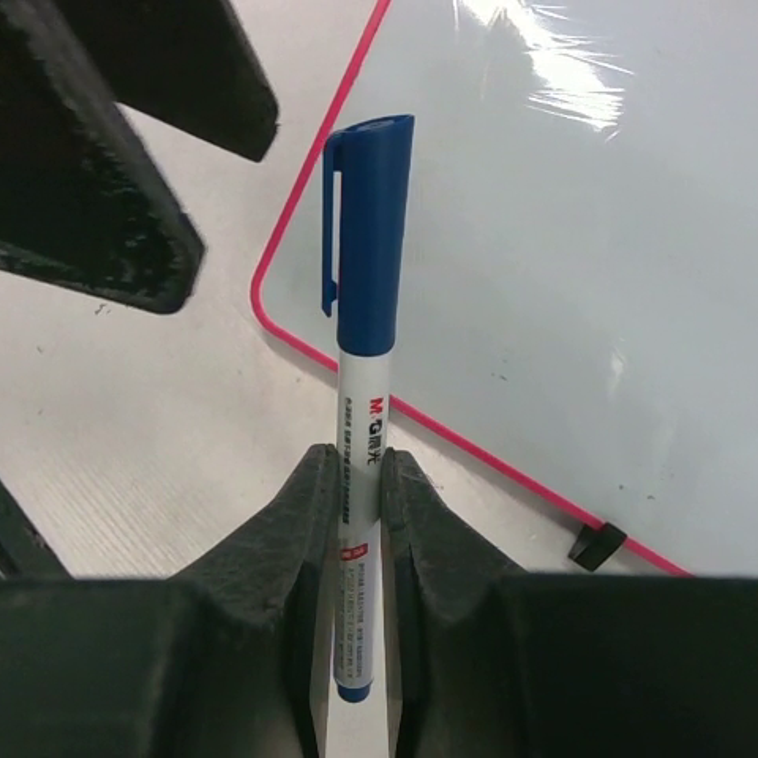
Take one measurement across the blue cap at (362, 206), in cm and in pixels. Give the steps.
Physical span ≈ 4.0 cm
Opposite edges: (352, 353), (369, 120)
Span in the image = sqrt((369 - 352)^2 + (353 - 120)^2) = 234 px
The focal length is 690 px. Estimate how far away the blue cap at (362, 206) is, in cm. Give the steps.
Depth = focal length * physical span / span in the image = 690 * 4.0 / 234 = 11.8 cm
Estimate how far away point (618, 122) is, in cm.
32.7
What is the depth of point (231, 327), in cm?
42.6
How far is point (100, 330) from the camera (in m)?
0.425
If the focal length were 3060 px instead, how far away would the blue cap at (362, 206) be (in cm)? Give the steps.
Depth = focal length * physical span / span in the image = 3060 * 4.0 / 234 = 52.3 cm
